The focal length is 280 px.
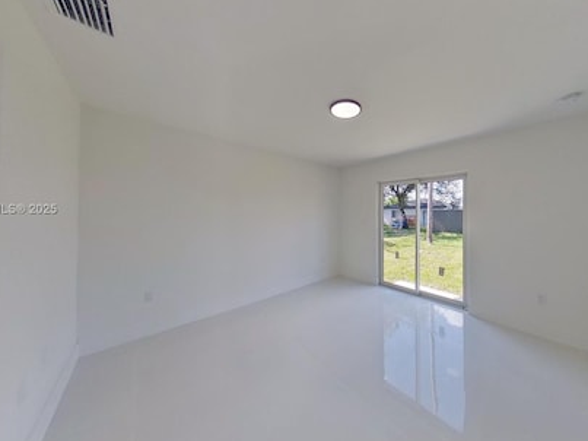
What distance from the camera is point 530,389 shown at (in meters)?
1.90

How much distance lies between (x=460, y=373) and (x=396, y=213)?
2.84m

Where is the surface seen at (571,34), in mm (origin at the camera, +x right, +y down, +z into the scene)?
(1548, -1032, 1272)

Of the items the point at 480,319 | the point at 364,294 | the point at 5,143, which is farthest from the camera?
the point at 364,294

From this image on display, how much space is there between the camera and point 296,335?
3.16 meters

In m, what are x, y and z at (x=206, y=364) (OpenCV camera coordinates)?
(-0.69, 1.24, 2.66)

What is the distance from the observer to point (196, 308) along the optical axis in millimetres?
3722

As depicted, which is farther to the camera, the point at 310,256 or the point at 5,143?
the point at 310,256

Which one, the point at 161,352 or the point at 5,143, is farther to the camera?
the point at 161,352

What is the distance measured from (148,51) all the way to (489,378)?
3393mm

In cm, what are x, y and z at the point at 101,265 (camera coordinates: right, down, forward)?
(-175, 41, 306)

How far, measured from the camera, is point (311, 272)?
202 inches

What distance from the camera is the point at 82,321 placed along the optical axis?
9.73 feet

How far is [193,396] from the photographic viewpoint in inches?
87.3

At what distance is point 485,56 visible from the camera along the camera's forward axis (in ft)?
5.02

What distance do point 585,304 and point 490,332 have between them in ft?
3.04

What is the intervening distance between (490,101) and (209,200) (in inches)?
129

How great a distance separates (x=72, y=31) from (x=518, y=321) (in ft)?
14.9

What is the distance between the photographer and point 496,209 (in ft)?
10.0

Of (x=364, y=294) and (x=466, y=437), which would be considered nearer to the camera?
(x=466, y=437)

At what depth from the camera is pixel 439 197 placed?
12.7 ft

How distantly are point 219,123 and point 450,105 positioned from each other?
7.73 feet

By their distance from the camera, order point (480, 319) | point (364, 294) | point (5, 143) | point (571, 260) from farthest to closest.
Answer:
point (364, 294) > point (480, 319) > point (571, 260) > point (5, 143)
